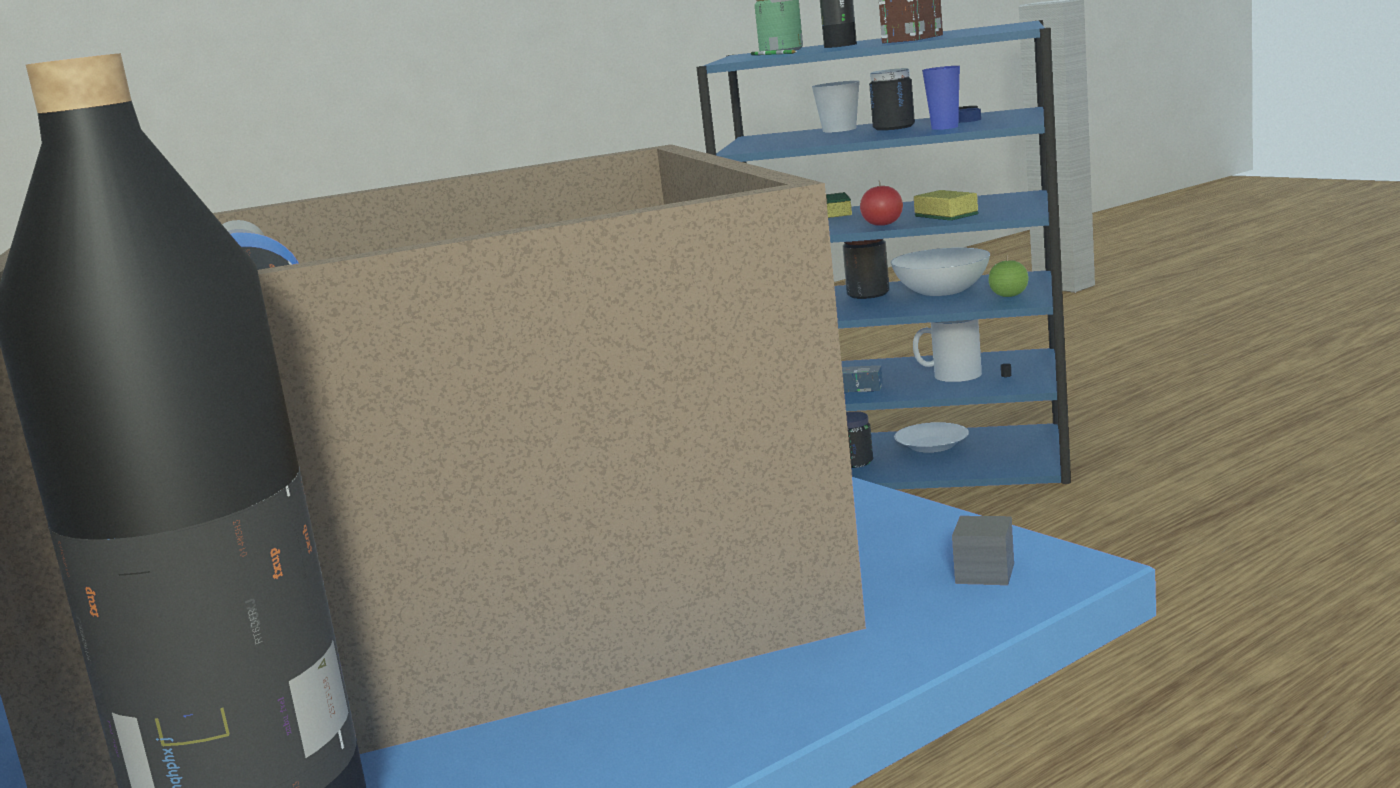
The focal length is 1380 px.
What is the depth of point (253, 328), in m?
0.481
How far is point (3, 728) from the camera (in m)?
0.683
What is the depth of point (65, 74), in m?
0.450
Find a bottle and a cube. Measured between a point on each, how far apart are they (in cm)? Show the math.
Bottle: at (166, 460), depth ≈ 46.0 cm
Cube: at (983, 550), depth ≈ 70.3 cm
Gap across the image ≈ 32.8 cm
Depth gap = 70.3 − 46.0 = 24.3 cm
Distance = √(gap across the image² + depth gap²) = √(32.8² + 24.3²) = 40.8 cm
